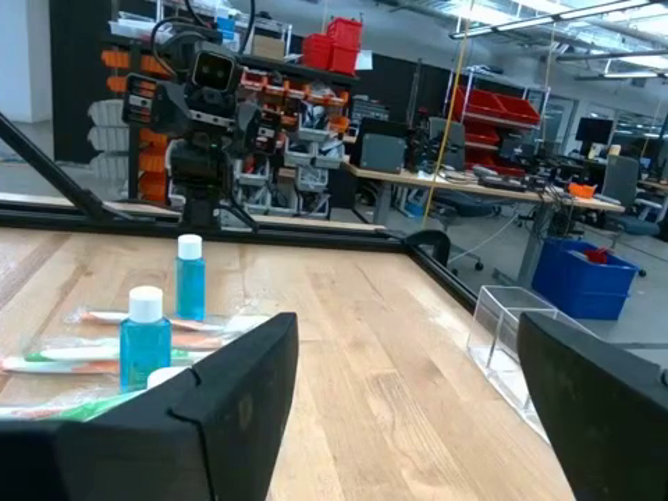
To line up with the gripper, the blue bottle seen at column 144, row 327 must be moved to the right in this image.
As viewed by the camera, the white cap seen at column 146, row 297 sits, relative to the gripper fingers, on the left.
